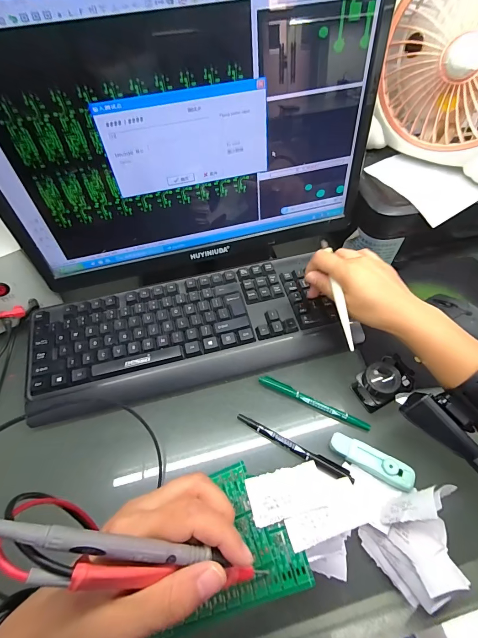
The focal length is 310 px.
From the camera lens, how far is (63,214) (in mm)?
355

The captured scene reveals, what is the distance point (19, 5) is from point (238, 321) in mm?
347

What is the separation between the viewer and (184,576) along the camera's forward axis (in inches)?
6.53

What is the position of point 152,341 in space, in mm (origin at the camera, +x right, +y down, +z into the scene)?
(-113, 30, 401)

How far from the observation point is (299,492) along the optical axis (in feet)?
0.744

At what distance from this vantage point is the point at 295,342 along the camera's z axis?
0.414m

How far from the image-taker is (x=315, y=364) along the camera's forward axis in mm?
414

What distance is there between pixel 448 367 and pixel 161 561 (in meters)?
0.284

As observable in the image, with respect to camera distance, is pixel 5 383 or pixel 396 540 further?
pixel 5 383

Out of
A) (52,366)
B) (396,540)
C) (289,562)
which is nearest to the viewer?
(289,562)

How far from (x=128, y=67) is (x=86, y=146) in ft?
1.420

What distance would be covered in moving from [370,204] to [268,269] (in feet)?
0.547

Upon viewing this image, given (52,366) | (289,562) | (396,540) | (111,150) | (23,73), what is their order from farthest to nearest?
(23,73), (52,366), (111,150), (396,540), (289,562)

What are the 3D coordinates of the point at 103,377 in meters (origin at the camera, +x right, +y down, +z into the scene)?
(-0.168, 0.072, 0.380)

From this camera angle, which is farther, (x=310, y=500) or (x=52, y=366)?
(x=52, y=366)

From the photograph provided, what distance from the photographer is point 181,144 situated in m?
0.333

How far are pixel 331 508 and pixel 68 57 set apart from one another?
796 millimetres

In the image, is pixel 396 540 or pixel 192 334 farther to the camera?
pixel 192 334

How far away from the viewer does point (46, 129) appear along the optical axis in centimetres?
29.6

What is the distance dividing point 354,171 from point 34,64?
0.567 metres

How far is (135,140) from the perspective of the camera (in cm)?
32.0

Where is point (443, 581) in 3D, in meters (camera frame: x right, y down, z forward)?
(0.169, 0.215, 0.253)

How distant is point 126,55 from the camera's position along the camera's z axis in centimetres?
59.5
